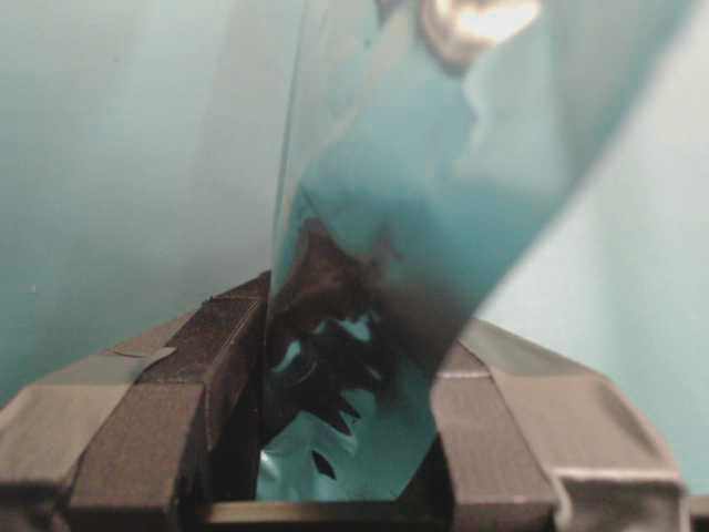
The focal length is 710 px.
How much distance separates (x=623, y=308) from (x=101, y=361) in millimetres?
127

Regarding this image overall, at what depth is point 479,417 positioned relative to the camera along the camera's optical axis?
8.6cm

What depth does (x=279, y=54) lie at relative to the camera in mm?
204

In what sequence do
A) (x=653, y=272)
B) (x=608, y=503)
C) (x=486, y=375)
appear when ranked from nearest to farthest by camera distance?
(x=608, y=503) → (x=486, y=375) → (x=653, y=272)

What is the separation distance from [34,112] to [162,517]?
14.7 cm

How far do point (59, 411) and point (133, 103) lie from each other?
12.3cm

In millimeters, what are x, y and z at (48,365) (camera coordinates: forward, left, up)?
(152, 63, -22)

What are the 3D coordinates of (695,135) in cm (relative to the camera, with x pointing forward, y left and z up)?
(20.5, -10.3, 3.7)

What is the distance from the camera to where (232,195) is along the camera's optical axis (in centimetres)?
17.8

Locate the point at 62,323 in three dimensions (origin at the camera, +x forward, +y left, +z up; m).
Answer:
(0.157, 0.062, -0.014)

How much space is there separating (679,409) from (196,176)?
12.9 centimetres

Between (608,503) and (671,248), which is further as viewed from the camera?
(671,248)

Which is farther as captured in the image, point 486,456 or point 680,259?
point 680,259

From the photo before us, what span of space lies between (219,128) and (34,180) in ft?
0.159

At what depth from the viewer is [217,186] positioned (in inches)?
7.04

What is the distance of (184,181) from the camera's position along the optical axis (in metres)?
0.179

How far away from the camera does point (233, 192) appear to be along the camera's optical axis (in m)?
0.178

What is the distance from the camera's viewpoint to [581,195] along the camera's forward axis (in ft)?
0.630

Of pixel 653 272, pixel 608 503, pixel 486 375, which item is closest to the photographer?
pixel 608 503

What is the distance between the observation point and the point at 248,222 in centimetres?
17.4

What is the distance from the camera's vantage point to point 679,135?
8.05 inches

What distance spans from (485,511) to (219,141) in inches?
5.35

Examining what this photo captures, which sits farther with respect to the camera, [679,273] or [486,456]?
[679,273]
